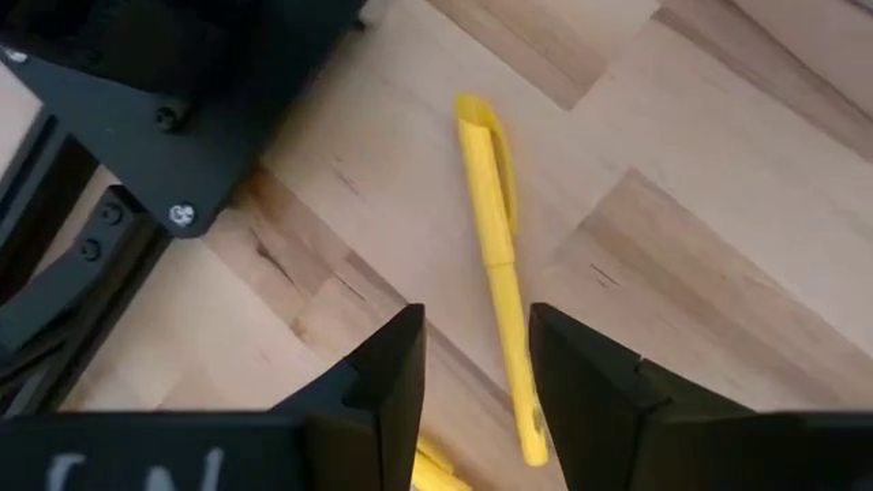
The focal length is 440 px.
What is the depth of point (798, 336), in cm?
14.6
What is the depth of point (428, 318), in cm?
17.6
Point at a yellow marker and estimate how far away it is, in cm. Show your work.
Pixel: (497, 253)
Opposite edges: (473, 94), (544, 463)
Size in pixels = √((544 − 473)² + (463 − 94)²) = 376 px
Real size ≈ 13.9 cm
Depth = focal length × real size ÷ size in pixels = 440 × 13.9 ÷ 376 = 16.3 cm
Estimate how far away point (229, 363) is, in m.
0.200
